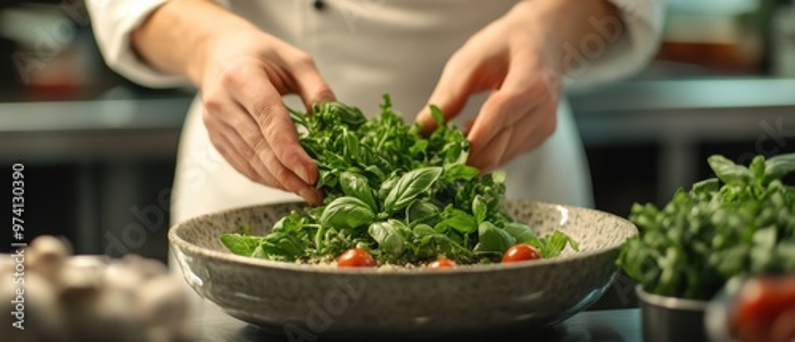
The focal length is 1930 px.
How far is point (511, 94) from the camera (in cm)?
177.6
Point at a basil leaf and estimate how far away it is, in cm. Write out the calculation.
Pixel: (411, 188)
Edges: (383, 209), (441, 167)
Size in pixels = √((441 - 383)² + (209 - 167)²) = 72 px
Actual size ≈ 5.9 cm
Distance from the camera = focal length · actual size / size in pixels = 1930 · 5.9 / 72 = 158.2 cm
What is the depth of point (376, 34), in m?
2.076
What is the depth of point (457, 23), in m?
2.074
